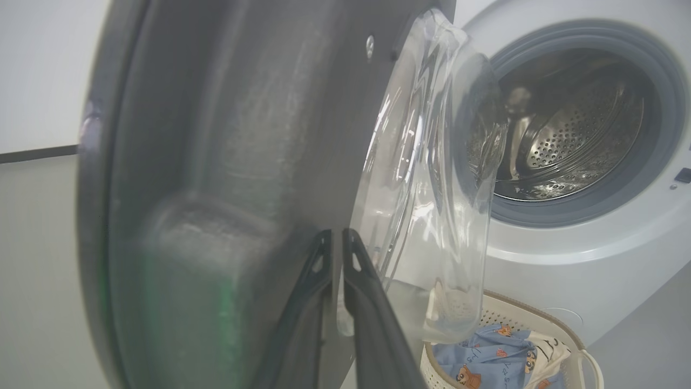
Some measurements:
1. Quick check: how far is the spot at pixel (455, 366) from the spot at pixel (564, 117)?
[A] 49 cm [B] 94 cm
A
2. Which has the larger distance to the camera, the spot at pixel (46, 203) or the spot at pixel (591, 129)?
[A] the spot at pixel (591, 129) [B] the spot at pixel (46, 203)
B
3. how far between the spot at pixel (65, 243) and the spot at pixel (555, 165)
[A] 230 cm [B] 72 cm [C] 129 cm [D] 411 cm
C
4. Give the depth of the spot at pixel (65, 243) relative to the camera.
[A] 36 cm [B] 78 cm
B
